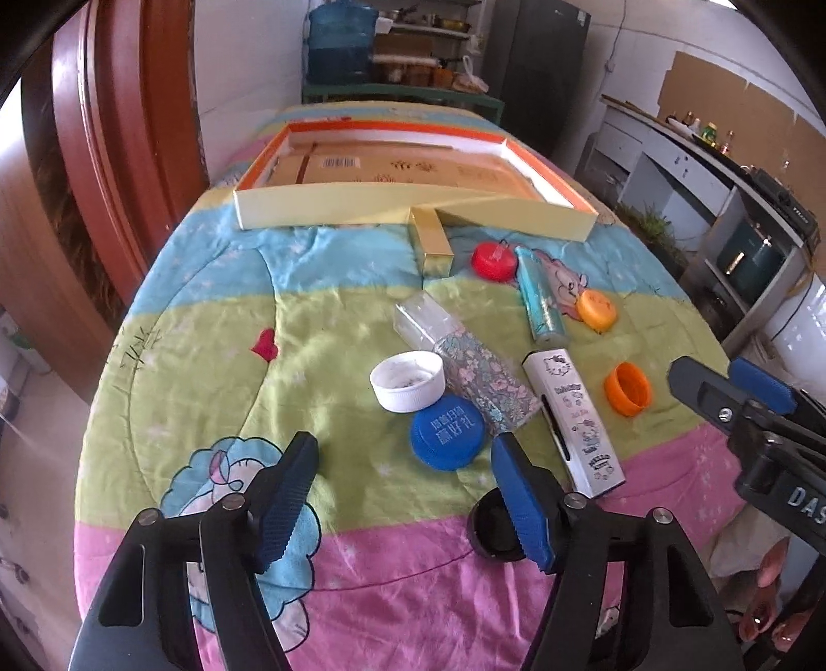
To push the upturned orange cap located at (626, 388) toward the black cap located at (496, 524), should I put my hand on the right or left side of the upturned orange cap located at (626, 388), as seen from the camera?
Right
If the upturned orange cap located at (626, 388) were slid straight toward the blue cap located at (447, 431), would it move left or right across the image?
Left
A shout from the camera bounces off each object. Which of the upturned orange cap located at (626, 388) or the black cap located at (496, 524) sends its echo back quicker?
The black cap
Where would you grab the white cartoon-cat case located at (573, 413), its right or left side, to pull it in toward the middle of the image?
Left
